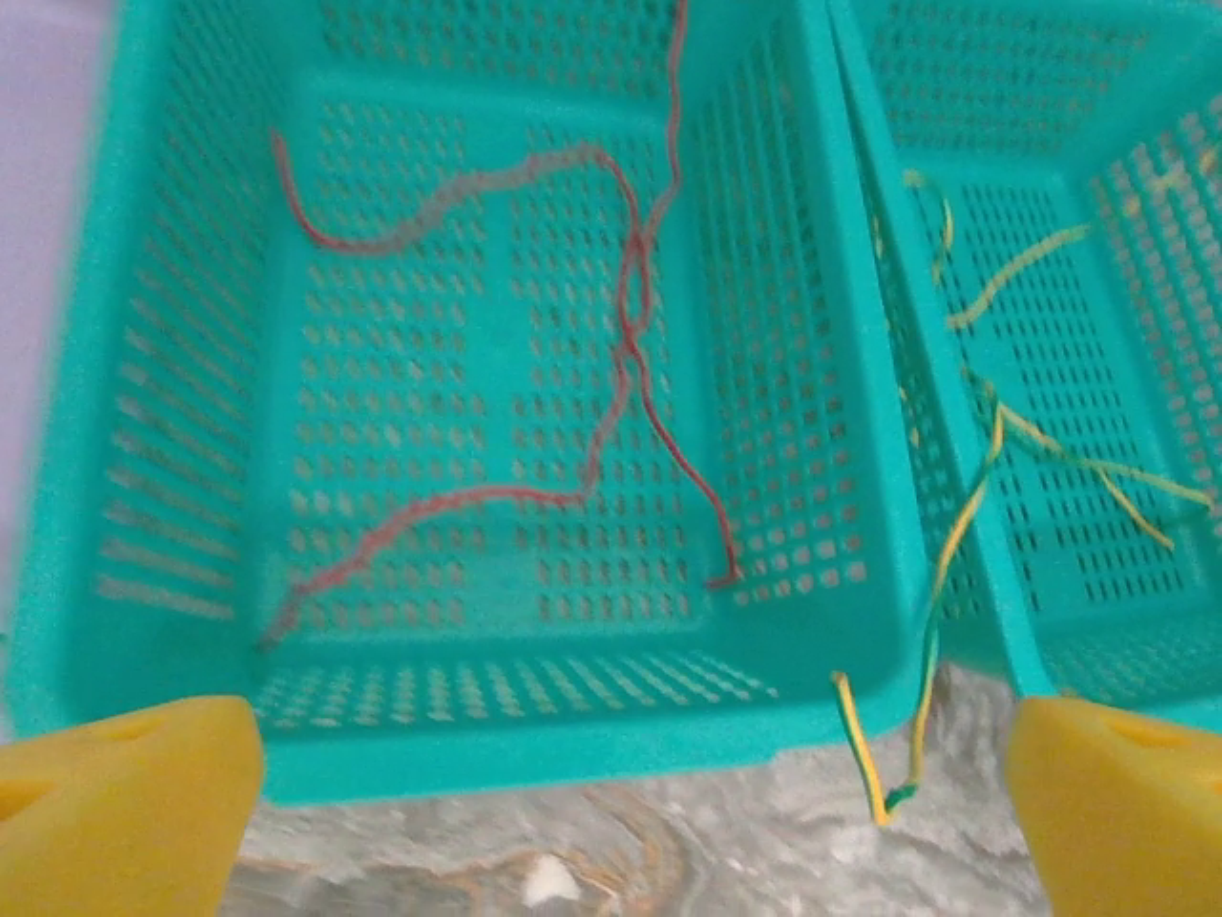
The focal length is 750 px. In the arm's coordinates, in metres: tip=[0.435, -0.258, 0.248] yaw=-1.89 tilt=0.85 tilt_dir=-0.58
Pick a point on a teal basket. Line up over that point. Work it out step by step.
Teal basket: at (264, 390)
Going straight down, the gripper lands at: (509, 742)
Error right in the image ≈ -0.096 m
Error up in the image ≈ 0.136 m
Image right, in the arm's axes = (cos(yaw), sin(yaw)) = (cos(-1.89), sin(-1.89)) = (-0.314, -0.949)
Image up, in the arm's axes = (-sin(yaw), cos(yaw)) = (0.949, -0.314)
Move = error right * image right + error up * image up = -0.096 * (-0.314, -0.949) + 0.136 * (0.949, -0.314) = (0.159, 0.048) m
Target = tip + move = (0.435, -0.258) + (0.159, 0.048) = (0.594, -0.210) m
Distance to move = sqrt(0.159^2 + 0.048^2) = 0.166 m
Lined up already (within 0.02 m)? 0.166 >= 0.02, so no
